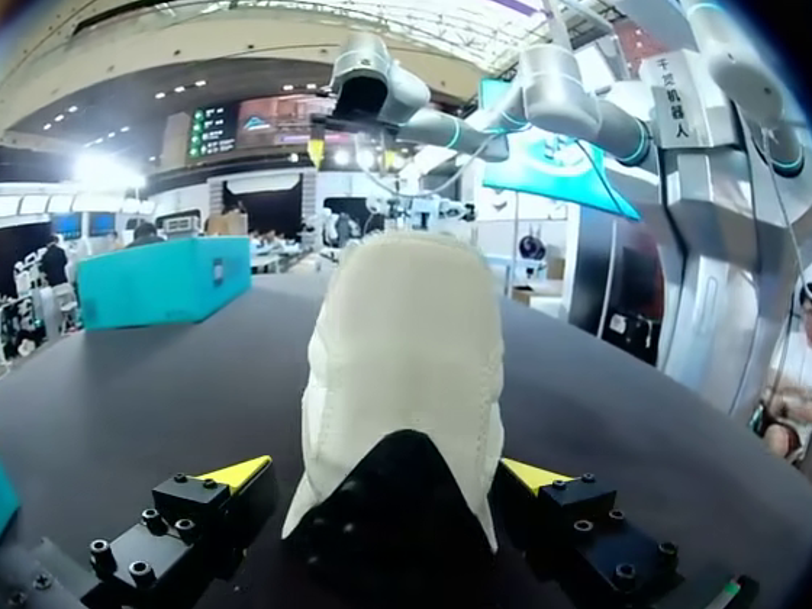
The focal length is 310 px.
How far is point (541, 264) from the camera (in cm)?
265.4
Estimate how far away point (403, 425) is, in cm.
7.3
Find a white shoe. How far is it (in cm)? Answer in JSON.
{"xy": [406, 350], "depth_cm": 7.3}
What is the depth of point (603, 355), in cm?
35.0
